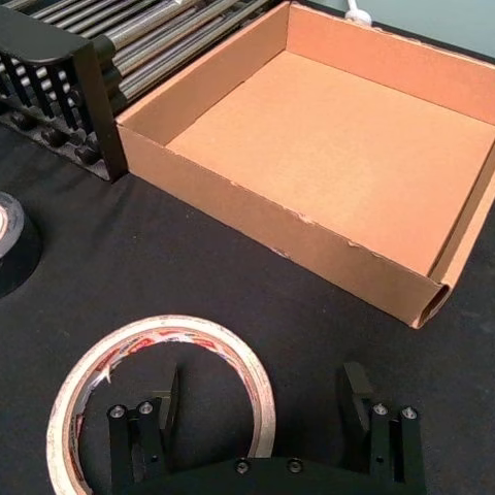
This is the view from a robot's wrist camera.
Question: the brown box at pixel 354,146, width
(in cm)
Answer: 19.9 cm

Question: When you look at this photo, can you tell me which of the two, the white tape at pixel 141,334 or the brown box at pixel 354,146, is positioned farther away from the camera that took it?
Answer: The brown box

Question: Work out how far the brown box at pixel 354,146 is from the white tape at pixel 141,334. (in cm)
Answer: 19.0 cm

